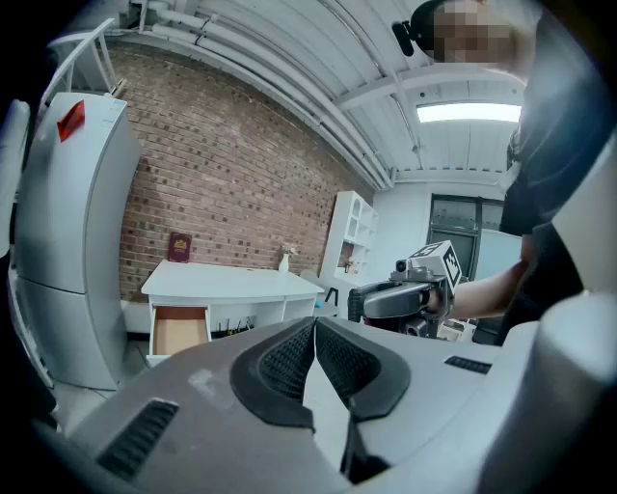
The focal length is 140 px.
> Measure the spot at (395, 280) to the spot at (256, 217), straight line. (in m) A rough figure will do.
1.3
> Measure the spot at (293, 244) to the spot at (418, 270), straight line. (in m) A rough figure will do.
1.5
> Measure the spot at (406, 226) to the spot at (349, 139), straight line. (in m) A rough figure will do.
1.7
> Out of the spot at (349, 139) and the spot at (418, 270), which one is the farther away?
spot at (349, 139)
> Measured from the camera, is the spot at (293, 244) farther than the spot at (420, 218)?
no
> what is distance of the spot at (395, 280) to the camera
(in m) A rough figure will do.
0.2
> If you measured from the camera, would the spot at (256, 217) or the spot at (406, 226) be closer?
spot at (256, 217)
